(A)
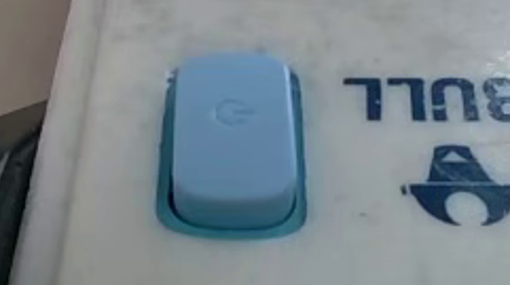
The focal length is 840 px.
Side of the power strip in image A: right.
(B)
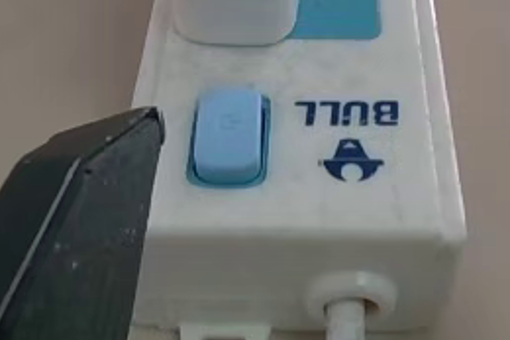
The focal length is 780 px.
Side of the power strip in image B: right.
